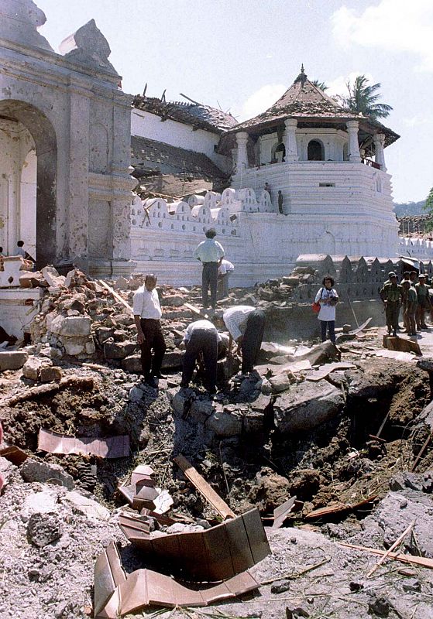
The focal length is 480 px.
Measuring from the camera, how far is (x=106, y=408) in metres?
6.03

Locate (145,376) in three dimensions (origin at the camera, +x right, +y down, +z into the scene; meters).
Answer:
(-0.99, 0.93, 6.70)

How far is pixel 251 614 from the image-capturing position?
113 inches

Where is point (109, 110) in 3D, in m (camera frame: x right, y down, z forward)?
(-2.18, -4.08, 9.86)

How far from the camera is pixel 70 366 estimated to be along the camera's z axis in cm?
674

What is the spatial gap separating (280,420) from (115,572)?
3410 mm

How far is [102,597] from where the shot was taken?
9.64 ft

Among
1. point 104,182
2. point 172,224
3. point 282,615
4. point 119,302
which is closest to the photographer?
point 282,615

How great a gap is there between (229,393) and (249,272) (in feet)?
37.1

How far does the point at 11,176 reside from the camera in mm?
10617

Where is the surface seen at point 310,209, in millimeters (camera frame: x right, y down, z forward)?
(4038, -4321, 20781)

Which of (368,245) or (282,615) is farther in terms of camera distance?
(368,245)

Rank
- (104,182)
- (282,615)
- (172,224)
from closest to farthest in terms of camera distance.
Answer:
(282,615), (104,182), (172,224)

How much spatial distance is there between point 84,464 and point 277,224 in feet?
51.1

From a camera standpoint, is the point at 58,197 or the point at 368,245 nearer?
the point at 58,197

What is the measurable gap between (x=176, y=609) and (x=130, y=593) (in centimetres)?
30

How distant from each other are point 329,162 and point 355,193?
179 centimetres

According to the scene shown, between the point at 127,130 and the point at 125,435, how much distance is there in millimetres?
6874

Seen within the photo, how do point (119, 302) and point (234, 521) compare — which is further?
point (119, 302)

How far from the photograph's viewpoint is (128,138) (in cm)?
1027

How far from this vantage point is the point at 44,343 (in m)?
7.05

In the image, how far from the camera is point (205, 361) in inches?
257

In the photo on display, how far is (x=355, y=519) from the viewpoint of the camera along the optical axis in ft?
14.7
